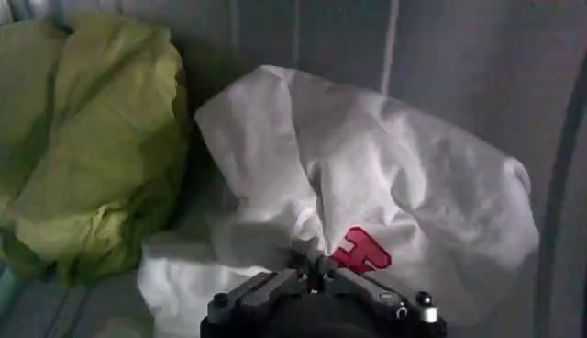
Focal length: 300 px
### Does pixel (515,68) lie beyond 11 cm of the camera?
yes

